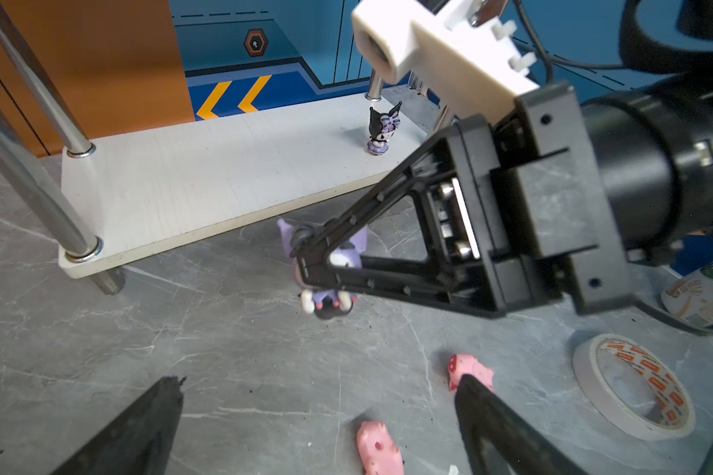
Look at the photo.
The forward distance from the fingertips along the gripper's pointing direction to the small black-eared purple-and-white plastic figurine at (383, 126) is 334 mm.
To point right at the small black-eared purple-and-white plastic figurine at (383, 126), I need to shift 92 mm right and 31 mm up.
